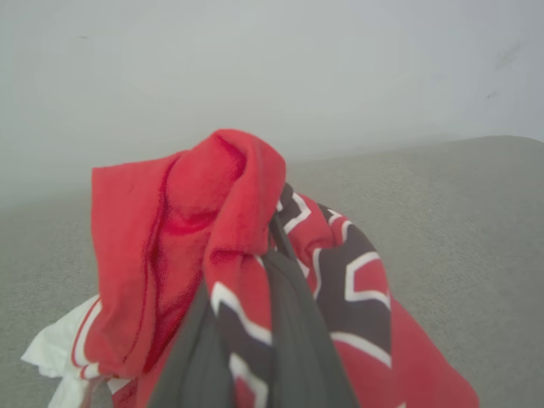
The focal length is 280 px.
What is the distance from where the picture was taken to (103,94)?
1.311 feet

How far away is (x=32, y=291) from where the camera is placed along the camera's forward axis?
0.24 meters

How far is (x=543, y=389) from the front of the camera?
0.22 m

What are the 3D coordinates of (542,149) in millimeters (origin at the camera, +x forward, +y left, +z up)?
(551, -549, 110)

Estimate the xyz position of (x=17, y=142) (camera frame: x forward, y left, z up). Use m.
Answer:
(0.405, 0.399, 0.096)

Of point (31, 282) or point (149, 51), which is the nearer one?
point (31, 282)

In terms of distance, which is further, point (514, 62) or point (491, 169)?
point (514, 62)

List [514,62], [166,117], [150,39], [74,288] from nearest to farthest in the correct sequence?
[74,288]
[150,39]
[166,117]
[514,62]

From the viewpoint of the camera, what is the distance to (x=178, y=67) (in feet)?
1.33

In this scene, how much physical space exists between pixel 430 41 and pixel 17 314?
70.1 cm

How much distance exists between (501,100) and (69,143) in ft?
3.03

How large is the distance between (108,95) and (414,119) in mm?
605

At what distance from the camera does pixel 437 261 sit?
29.7cm

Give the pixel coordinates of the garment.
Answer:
(186, 238)

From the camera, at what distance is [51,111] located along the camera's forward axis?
392 millimetres

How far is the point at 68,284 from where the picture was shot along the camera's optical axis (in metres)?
0.25

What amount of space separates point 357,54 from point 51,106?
19.60 inches

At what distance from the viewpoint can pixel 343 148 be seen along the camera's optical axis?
61.1 cm
